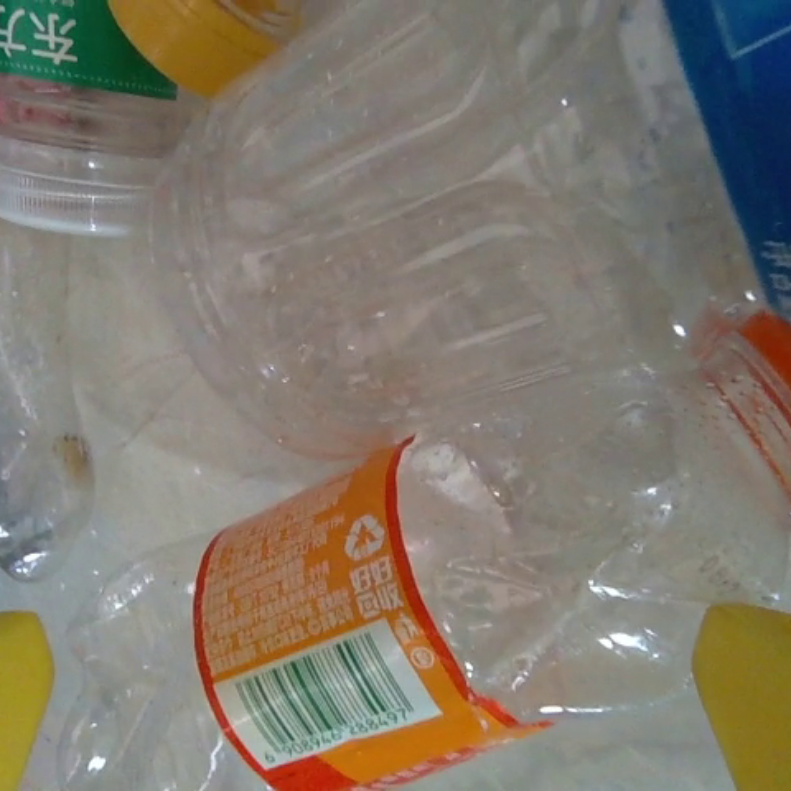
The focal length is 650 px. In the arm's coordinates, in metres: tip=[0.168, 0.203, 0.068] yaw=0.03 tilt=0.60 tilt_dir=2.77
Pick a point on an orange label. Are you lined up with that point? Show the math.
Orange label: at (384, 729)
Spot straight below the gripper: (514, 501)
Offset right in the picture ≈ 0.004 m
Offset up in the picture ≈ -0.010 m
Picture right, in the arm's axes = (cos(yaw), sin(yaw)) = (cos(0.03), sin(0.03)) = (1.000, 0.030)
Picture up, in the arm's axes = (-sin(yaw), cos(yaw)) = (-0.030, 1.000)
Move = offset right * picture right + offset up * picture up = 0.004 * (1.000, 0.030) + (-0.010) * (-0.030, 1.000) = (0.004, -0.010) m
Goal = tip + move = (0.168, 0.203) + (0.004, -0.010) = (0.172, 0.193) m
Length of the move = sqrt(0.004^2 + (-0.010)^2) = 0.011 m
Lined up (within 0.02 m)? 0.011 < 0.02, so yes
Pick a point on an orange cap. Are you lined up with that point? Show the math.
Orange cap: at (196, 42)
Spot straight below the gripper: (514, 501)
Offset right in the picture ≈ -0.041 m
Offset up in the picture ≈ 0.088 m
Picture right, in the arm's axes = (cos(yaw), sin(yaw)) = (cos(0.03), sin(0.03)) = (1.000, 0.030)
Picture up, in the arm's axes = (-sin(yaw), cos(yaw)) = (-0.030, 1.000)
Move = offset right * picture right + offset up * picture up = -0.041 * (1.000, 0.030) + 0.088 * (-0.030, 1.000) = (-0.044, 0.087) m
Goal = tip + move = (0.168, 0.203) + (-0.044, 0.087) = (0.124, 0.290) m
Length of the move = sqrt((-0.044)^2 + 0.087^2) = 0.097 m
Lined up (within 0.02 m)? 0.097 >= 0.02, so no
